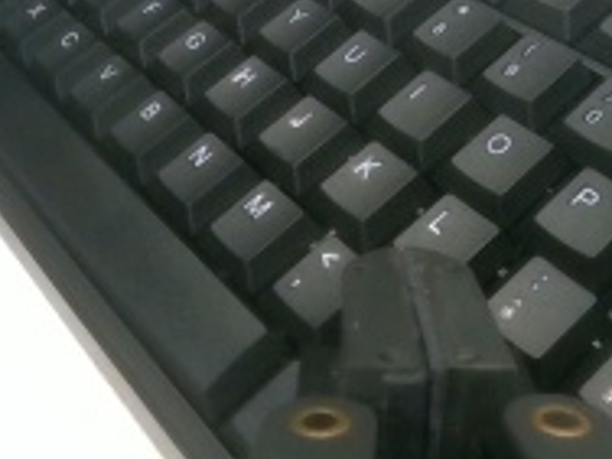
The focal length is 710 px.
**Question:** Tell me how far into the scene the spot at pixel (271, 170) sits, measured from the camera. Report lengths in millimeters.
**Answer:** 140

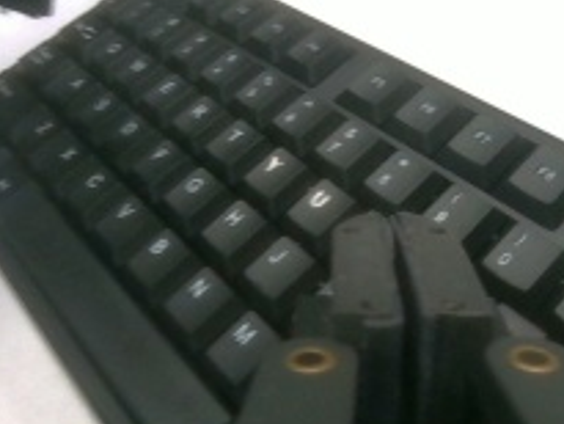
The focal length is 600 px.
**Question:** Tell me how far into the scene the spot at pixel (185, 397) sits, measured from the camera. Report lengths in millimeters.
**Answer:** 136

